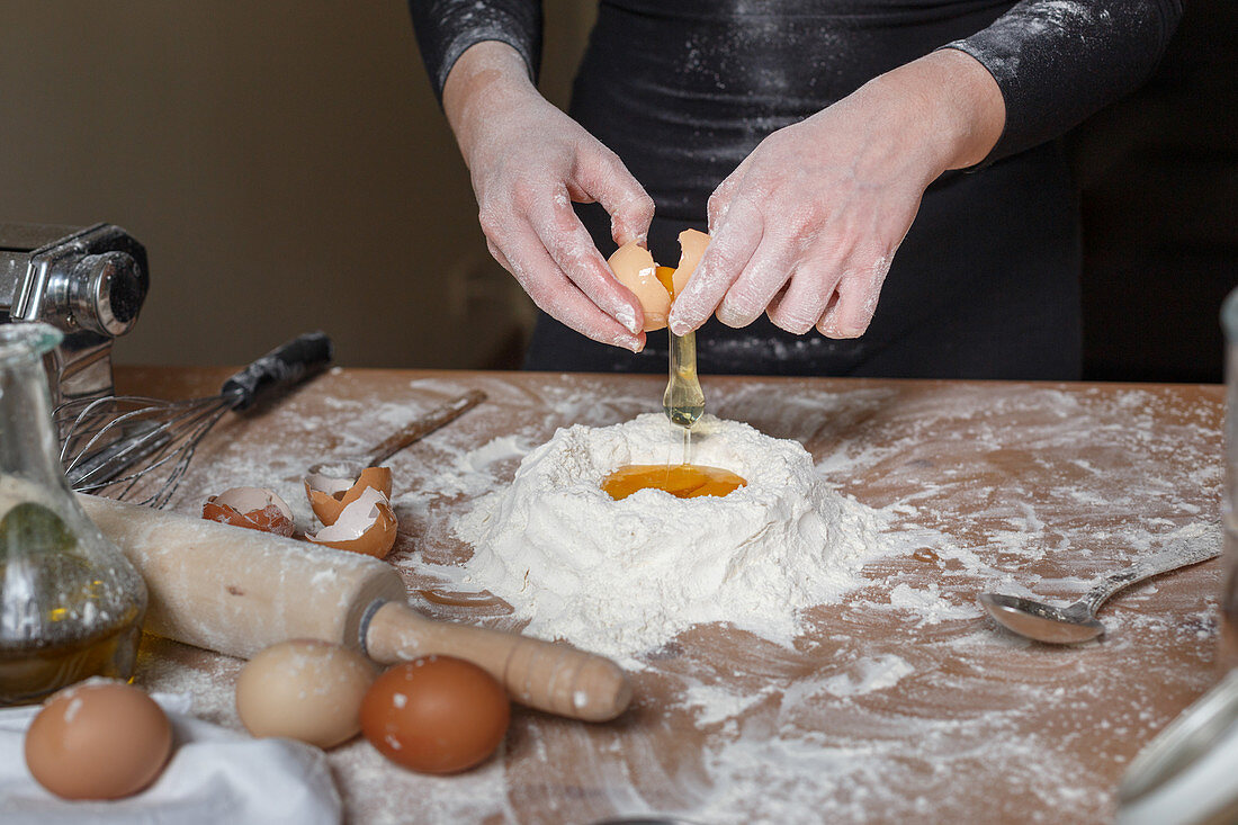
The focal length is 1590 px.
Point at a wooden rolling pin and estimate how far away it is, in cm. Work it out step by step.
Pixel: (331, 607)
Endpoints: (78, 500), (628, 697)
Span in pixels = sqrt((628 - 78)^2 + (697 - 500)^2) = 584 px
Physical span ≈ 24.1 cm
Depth = focal length * physical span / span in pixels = 1590 * 24.1 / 584 = 65.6 cm
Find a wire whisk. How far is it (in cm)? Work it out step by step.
Pixel: (166, 427)
Endpoints: (64, 473), (330, 352)
Span in pixels = sqrt((330 - 64)^2 + (473 - 352)^2) = 292 px
Physical span ≈ 16.9 cm
Depth = focal length * physical span / span in pixels = 1590 * 16.9 / 292 = 92.0 cm
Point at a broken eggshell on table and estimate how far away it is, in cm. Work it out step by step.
Pixel: (250, 509)
Endpoints: (203, 503), (292, 517)
Span in pixels = sqrt((292 - 203)^2 + (517 - 503)^2) = 90 px
Physical span ≈ 4.4 cm
Depth = focal length * physical span / span in pixels = 1590 * 4.4 / 90 = 77.7 cm
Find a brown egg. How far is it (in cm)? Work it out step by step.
Pixel: (436, 715)
Endpoints: (361, 714), (510, 715)
Span in pixels = sqrt((510 - 361)^2 + (715 - 714)^2) = 149 px
Physical span ≈ 5.5 cm
Depth = focal length * physical span / span in pixels = 1590 * 5.5 / 149 = 58.7 cm
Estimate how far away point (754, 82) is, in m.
1.04
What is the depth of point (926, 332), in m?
1.11
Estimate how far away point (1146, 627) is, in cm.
70.1
